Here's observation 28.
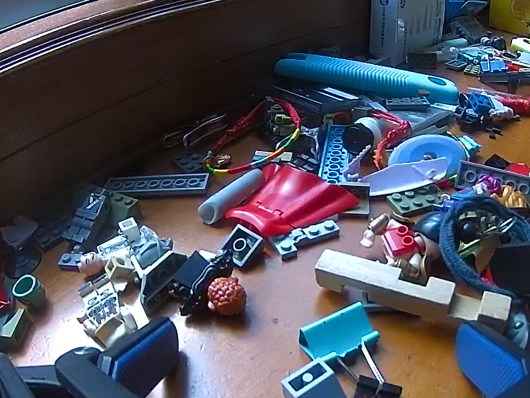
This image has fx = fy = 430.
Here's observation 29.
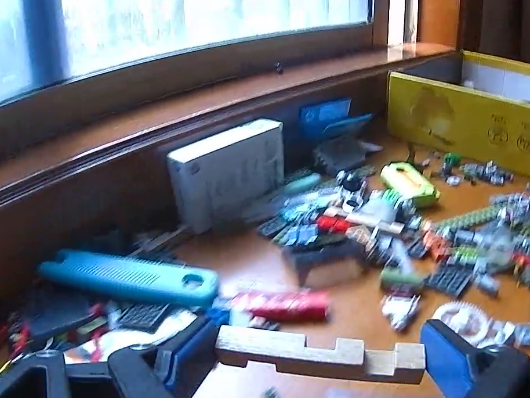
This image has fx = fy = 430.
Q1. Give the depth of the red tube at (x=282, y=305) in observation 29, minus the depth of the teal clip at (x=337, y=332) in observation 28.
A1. 15.0 centimeters

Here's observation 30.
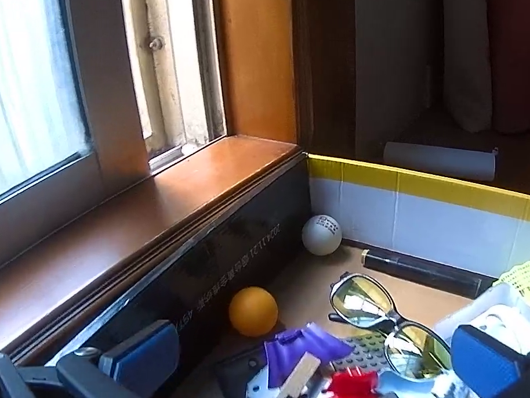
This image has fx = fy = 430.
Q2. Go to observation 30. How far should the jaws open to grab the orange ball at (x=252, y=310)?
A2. about 4.1 centimeters

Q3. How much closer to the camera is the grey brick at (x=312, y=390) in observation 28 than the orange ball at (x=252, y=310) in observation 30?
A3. 20.1 centimeters

